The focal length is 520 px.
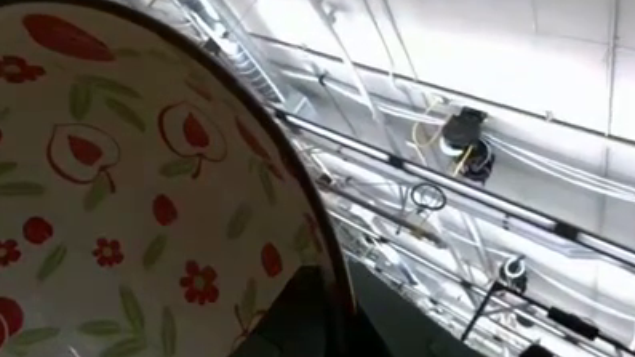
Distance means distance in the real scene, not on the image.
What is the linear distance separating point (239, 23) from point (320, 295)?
16.247ft

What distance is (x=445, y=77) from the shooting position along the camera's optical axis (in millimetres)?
3772

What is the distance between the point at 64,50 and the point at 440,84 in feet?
12.79

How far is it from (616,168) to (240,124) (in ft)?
12.94

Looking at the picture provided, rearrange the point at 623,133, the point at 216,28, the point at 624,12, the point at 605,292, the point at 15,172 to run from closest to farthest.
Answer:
the point at 15,172
the point at 624,12
the point at 623,133
the point at 605,292
the point at 216,28

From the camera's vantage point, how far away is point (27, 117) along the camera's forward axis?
134mm

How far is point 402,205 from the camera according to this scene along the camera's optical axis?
4.99 metres

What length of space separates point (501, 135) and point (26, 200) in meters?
4.03

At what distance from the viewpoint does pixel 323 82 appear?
15.460ft

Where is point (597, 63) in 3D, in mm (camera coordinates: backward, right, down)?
(-2999, 1546, -636)

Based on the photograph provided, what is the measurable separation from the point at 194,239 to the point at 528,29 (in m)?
3.29

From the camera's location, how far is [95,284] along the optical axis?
0.15 m

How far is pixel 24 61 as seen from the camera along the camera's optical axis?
124 millimetres

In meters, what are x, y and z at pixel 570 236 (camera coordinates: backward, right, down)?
(-3.836, 1.810, 0.420)

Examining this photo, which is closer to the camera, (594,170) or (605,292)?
(594,170)

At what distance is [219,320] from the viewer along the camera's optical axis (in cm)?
14.1

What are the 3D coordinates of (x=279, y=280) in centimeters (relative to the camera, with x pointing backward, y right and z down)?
(-12.8, -1.0, 2.6)

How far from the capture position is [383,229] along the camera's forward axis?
5.24 meters

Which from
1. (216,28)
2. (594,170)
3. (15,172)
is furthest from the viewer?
(216,28)

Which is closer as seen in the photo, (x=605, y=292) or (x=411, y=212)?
(x=605, y=292)

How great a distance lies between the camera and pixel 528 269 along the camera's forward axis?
4597 mm

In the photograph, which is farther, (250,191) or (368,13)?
(368,13)

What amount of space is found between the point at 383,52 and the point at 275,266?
395.7 cm
